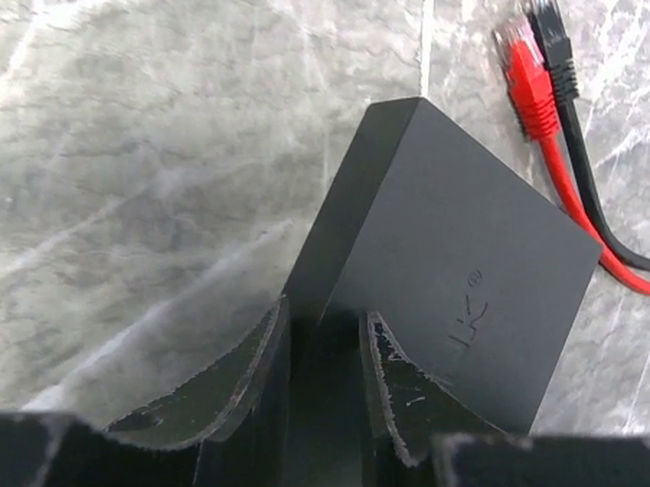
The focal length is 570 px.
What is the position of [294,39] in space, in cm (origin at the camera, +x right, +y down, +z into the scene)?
(-0.8, -5.7, 15.8)

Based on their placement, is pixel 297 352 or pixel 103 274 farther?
pixel 103 274

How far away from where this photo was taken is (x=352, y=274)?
0.147m

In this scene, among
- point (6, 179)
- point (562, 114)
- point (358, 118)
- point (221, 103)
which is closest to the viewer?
point (6, 179)

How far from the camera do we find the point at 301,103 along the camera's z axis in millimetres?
162

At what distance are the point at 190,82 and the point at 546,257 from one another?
0.403 feet

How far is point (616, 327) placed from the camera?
253 mm

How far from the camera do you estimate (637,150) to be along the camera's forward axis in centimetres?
24.4

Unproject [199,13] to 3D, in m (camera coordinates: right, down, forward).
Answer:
(-0.032, -0.058, 0.145)

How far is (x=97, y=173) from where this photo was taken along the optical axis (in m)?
0.138

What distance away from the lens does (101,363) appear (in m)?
0.144

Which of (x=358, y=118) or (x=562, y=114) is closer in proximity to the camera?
(x=358, y=118)

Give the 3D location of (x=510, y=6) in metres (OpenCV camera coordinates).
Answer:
(0.066, -0.084, 0.197)

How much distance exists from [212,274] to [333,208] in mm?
38

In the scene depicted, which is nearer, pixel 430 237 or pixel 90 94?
pixel 90 94

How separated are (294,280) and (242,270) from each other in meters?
0.015

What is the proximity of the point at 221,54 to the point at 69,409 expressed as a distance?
3.86 inches

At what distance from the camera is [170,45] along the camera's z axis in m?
0.142

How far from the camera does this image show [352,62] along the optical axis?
0.168m

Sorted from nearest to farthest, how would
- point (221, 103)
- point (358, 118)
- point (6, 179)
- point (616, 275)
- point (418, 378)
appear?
point (418, 378), point (6, 179), point (221, 103), point (358, 118), point (616, 275)

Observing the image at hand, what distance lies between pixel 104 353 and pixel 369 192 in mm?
79

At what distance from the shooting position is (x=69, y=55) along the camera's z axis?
132 millimetres

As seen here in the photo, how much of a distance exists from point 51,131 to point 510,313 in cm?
13.9
